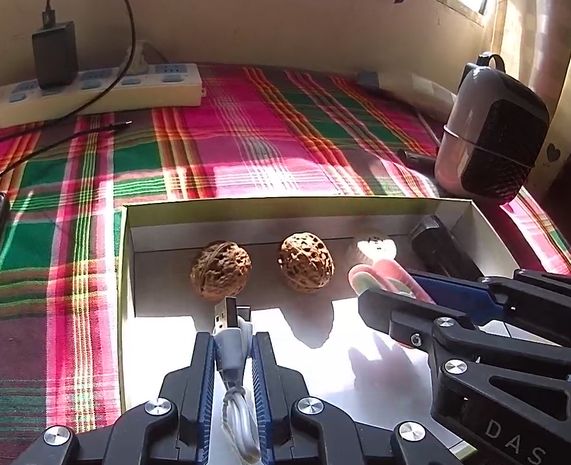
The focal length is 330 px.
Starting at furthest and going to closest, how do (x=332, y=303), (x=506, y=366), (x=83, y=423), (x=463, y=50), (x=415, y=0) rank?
(x=463, y=50), (x=415, y=0), (x=332, y=303), (x=83, y=423), (x=506, y=366)

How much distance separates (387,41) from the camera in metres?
0.472

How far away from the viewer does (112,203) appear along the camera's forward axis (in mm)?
189

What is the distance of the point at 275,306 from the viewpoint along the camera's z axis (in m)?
0.164

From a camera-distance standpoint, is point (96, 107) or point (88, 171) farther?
point (96, 107)

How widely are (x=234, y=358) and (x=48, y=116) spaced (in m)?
0.300

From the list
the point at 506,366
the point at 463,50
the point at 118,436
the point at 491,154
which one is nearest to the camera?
the point at 118,436

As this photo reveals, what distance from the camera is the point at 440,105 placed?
1.404ft

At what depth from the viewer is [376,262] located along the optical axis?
16.2 cm

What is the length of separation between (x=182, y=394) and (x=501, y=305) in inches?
5.15

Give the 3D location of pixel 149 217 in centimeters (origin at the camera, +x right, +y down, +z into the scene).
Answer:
(-6.6, -0.8, 15.2)

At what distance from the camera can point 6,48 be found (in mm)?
259

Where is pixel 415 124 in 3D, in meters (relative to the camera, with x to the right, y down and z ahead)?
(0.187, -0.152, 0.424)

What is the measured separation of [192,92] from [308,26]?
245mm

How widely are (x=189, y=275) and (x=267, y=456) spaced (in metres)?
0.115

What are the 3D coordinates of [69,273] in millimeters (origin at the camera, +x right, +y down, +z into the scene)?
(-114, 20, 148)

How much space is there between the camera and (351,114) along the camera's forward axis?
0.382 metres

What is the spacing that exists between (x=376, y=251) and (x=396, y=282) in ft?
0.118

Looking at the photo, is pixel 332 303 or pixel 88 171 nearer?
pixel 332 303

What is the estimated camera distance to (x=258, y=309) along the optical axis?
16.1 cm

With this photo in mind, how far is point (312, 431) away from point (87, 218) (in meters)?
0.178

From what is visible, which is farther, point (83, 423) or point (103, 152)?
point (103, 152)

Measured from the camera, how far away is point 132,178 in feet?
0.689
